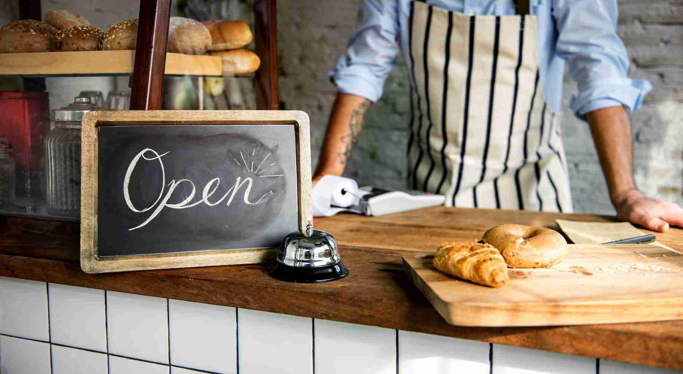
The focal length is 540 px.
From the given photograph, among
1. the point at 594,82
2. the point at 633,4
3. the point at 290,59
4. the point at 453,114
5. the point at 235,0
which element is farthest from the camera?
the point at 290,59

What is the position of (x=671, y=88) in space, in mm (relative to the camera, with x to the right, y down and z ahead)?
(1508, -452, 2490)

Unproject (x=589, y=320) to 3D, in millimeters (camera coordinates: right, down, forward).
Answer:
(289, 156, 635)

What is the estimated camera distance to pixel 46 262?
0.88 meters

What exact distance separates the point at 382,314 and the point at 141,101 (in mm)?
509

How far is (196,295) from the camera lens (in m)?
0.79

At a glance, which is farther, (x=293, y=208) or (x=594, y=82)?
(x=594, y=82)

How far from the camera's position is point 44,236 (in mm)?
993

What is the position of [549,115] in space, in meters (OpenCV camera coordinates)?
(0.73, -0.25, 1.92)

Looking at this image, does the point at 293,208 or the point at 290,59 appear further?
the point at 290,59

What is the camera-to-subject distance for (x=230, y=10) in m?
1.19

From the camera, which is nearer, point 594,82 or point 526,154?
point 594,82

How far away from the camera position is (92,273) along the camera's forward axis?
83cm

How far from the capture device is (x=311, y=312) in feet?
2.43

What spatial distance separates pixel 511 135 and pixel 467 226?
787mm

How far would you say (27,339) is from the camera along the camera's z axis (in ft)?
3.20

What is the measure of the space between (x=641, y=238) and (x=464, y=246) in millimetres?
448

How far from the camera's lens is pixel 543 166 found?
192 cm

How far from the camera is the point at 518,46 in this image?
1.76 meters

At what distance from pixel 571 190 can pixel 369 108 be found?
113cm

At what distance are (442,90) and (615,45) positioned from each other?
21.2 inches

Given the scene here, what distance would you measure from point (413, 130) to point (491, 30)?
498 millimetres

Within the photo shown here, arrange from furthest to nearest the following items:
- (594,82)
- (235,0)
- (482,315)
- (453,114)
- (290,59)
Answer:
(290,59), (453,114), (594,82), (235,0), (482,315)
